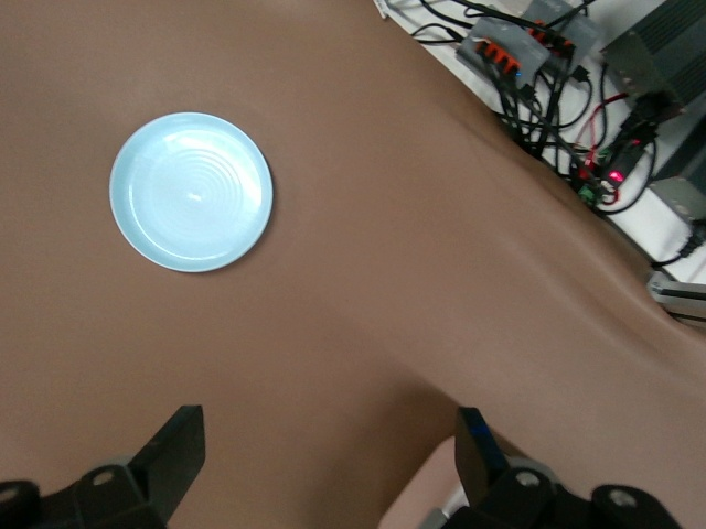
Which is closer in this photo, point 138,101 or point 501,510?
point 501,510

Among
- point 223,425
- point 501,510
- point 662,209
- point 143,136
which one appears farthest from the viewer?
point 662,209

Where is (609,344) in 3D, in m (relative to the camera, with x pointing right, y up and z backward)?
(0.336, -0.100, -0.563)

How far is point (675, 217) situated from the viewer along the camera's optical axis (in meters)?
0.573

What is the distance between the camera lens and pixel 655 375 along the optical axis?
22.45 inches

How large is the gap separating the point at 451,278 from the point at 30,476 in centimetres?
56.5

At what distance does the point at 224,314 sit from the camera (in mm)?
522

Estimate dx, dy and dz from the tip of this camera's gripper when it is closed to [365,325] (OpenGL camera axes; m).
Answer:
(0.022, -0.008, -0.372)

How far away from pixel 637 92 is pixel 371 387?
50.2 centimetres

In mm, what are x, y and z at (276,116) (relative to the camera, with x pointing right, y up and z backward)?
(-98, 186, -519)

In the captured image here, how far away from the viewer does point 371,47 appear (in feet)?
1.726

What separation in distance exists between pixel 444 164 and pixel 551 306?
0.759 ft

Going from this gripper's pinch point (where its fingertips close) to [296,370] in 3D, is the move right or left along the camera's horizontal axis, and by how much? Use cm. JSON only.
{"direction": "left", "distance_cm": 6.5}

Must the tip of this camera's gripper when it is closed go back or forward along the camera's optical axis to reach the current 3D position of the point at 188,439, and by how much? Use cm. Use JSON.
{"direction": "back", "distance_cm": 2.7}

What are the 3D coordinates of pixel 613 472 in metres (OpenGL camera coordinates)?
(0.346, -0.273, -0.570)

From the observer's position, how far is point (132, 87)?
0.504 metres

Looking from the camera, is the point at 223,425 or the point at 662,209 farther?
the point at 662,209

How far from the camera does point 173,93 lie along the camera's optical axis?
0.508m

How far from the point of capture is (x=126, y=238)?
0.492 m

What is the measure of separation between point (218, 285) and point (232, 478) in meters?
0.241

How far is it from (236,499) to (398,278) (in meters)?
0.343

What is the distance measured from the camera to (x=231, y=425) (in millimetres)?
527

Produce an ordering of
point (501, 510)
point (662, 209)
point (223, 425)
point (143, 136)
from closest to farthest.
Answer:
point (501, 510), point (143, 136), point (223, 425), point (662, 209)

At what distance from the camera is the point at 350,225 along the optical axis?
1.741ft

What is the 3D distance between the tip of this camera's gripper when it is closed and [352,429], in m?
0.400

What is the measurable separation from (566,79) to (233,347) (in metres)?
0.522

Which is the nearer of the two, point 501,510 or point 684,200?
point 501,510
